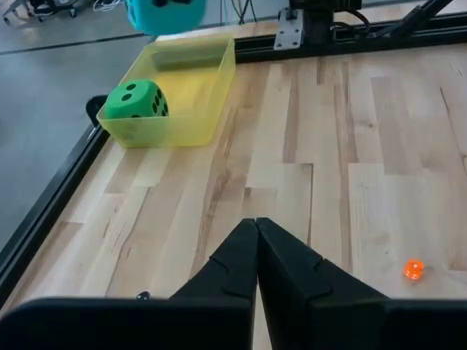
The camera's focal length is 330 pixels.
the green dice width = 9.0 cm
the green dice z-depth = 49.1 cm
